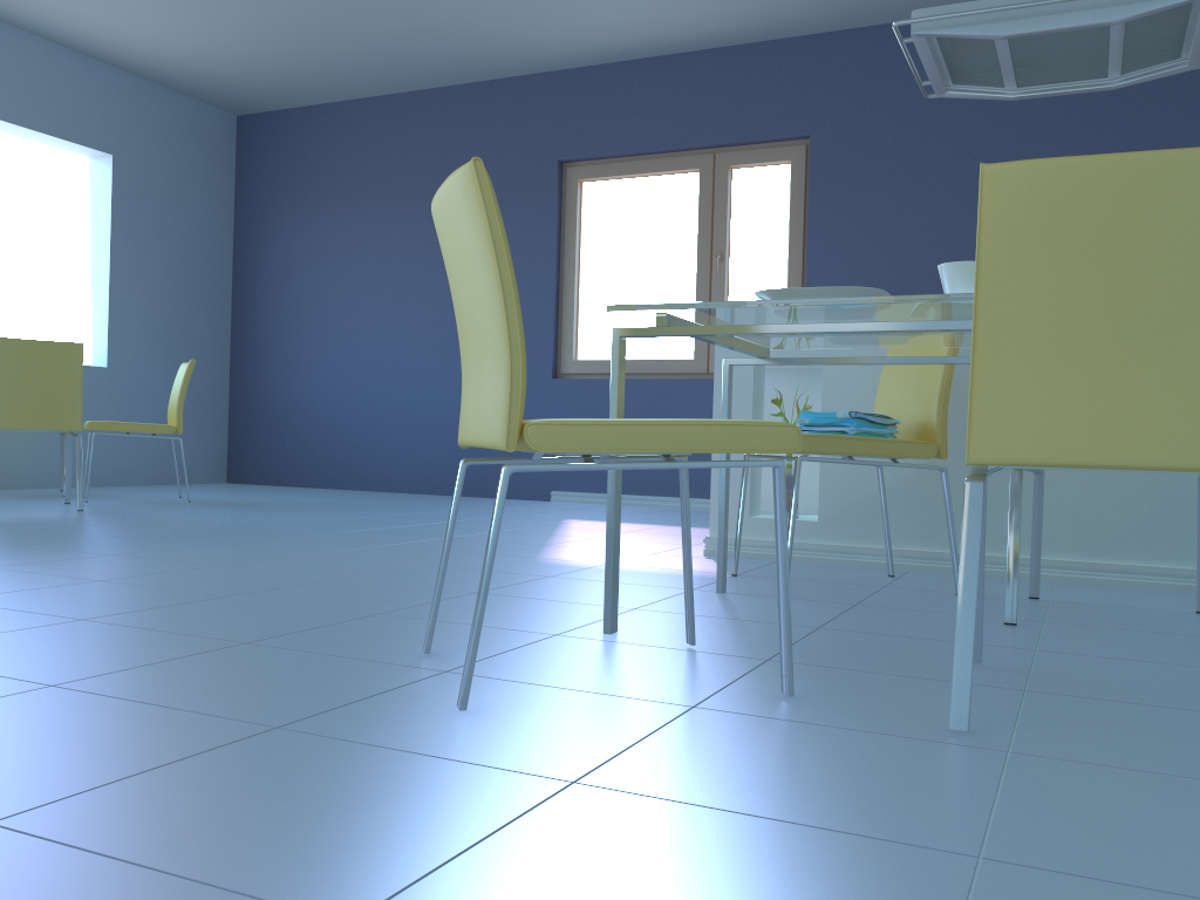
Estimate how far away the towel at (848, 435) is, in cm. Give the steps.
Edge pixels: (801, 434), (898, 435)
True span ≈ 24.6 cm
Apparent span = √((898 - 801)² + (435 - 434)²) = 97 px
Focal length ≈ 1040 px
Depth = focal length · true span / apparent span = 1040 · 24.6 / 97 = 263.8 cm
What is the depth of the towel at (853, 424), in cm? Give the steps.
Edge pixels: (796, 422), (896, 424)
True span ≈ 25.4 cm
Apparent span = √((896 - 796)² + (424 - 422)²) = 100 px
Depth = focal length · true span / apparent span = 1040 · 25.4 / 100 = 264.2 cm
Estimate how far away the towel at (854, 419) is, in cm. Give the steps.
Edge pixels: (799, 417), (898, 420)
True span ≈ 25.1 cm
Apparent span = √((898 - 799)² + (420 - 417)²) = 99 px
Depth = focal length · true span / apparent span = 1040 · 25.1 / 99 = 263.7 cm
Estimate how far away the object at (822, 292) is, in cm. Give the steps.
Edge pixels: (756, 294), (884, 291)
True span ≈ 22.4 cm
Apparent span = √((884 - 756)² + (294 - 291)²) = 128 px
Depth = focal length · true span / apparent span = 1040 · 22.4 / 128 = 182.0 cm
